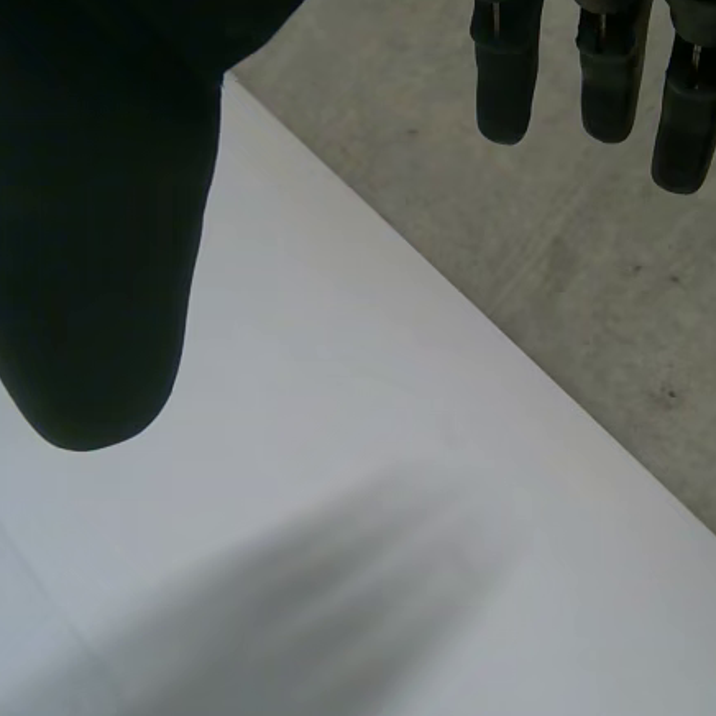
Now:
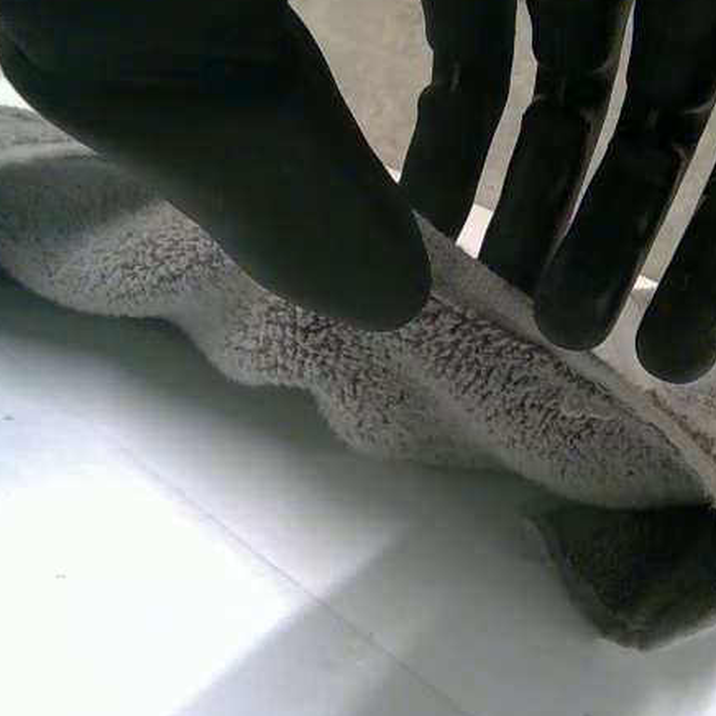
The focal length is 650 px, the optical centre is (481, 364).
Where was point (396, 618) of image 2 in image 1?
[146, 673]
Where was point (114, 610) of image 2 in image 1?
out of view
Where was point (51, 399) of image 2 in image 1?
out of view
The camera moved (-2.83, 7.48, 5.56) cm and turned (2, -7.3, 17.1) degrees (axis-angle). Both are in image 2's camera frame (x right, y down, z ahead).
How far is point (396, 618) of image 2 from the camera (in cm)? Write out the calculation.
In image 1: (146, 673)
Lens distortion: small
Without the rotation = (146, 673) rotated by (-2, 7.3, -17.1) degrees = (342, 757)
Shift in y = 757 − 618 = 139 px
Pixels from centre = 757 − 364 = 393 px
Depth = (focal length × move down − pixels from centre × move ahead) ÷ shift = (650 × 7.48 − 393 × 5.56) ÷ 139 = (4862 − 2185.08) ÷ 139 = 2676.92 ÷ 139 = 19.3 cm
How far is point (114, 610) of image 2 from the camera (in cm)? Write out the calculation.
In image 1: out of view, so can't triangulate
Depth by eye ≈ 16.1 cm
